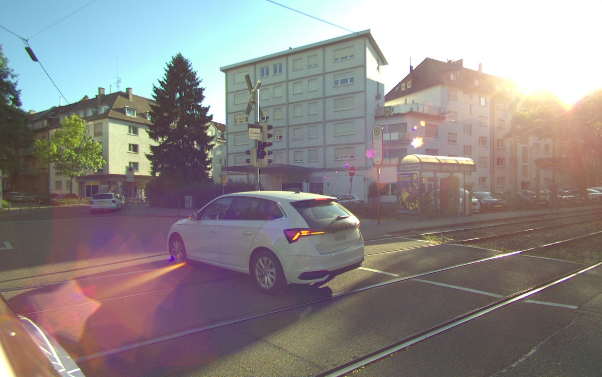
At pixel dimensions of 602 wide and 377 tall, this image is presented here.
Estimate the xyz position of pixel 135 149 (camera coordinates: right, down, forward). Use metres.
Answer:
(-28.08, -6.49, 54.61)

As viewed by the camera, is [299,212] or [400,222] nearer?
[299,212]

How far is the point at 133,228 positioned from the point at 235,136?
1317 inches

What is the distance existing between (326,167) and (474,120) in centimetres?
2213

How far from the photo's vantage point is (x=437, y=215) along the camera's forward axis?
47.8ft

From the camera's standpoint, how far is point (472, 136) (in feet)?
140

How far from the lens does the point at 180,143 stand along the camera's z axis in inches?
1213

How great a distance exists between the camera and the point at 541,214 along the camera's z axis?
1628cm

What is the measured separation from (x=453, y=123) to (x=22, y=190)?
75602 millimetres

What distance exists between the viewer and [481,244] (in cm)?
788

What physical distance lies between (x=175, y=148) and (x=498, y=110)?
145ft

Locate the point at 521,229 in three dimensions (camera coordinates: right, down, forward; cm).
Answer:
(872, 159, 1211)

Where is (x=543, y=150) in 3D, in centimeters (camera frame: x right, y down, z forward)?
(4050, -596, 5123)

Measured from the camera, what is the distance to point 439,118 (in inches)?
1547

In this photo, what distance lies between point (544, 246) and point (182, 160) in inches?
1061

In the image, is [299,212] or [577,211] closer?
[299,212]

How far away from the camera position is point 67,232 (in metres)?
12.1

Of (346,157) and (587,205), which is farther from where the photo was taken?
(346,157)

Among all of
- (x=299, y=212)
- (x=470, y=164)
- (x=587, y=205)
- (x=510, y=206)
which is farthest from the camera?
(x=587, y=205)

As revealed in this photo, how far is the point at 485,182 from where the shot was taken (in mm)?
44176

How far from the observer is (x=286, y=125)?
134ft

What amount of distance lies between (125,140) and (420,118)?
42.9 m

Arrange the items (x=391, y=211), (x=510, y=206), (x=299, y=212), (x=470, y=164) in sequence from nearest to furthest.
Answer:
(x=299, y=212) → (x=470, y=164) → (x=391, y=211) → (x=510, y=206)
